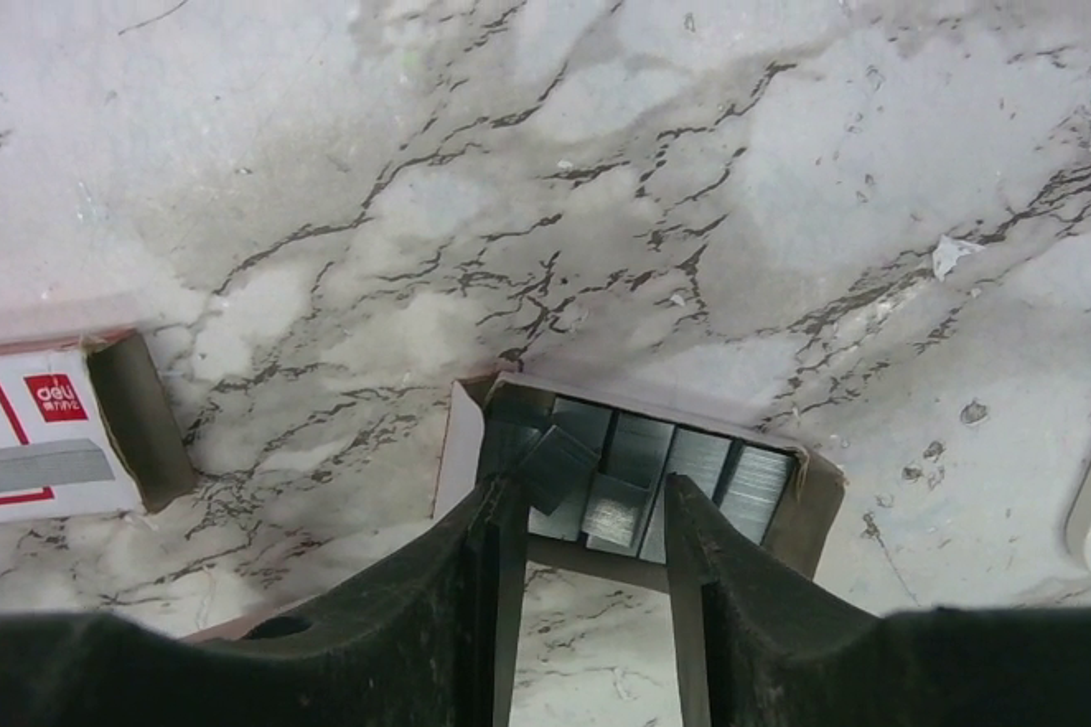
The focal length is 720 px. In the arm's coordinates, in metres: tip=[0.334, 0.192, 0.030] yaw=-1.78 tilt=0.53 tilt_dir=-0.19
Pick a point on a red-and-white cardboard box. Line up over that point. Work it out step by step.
Red-and-white cardboard box: at (48, 440)
Where the gripper would land: (595, 475)
Error right in the image ≈ -0.109 m
Error up in the image ≈ 0.014 m
Image right, in the arm's axes = (cos(yaw), sin(yaw)) = (cos(-1.78), sin(-1.78)) = (-0.208, -0.978)
Image up, in the arm's axes = (-sin(yaw), cos(yaw)) = (0.978, -0.208)
Move = error right × image right + error up × image up = -0.109 × (-0.208, -0.978) + 0.014 × (0.978, -0.208) = (0.036, 0.104) m
Goal = tip + move = (0.334, 0.192) + (0.036, 0.104) = (0.370, 0.296) m
Distance to move = √(0.036² + 0.104²) = 0.110 m
Lined up before the move (within 0.02 m)? 0.110 ≥ 0.02, so no
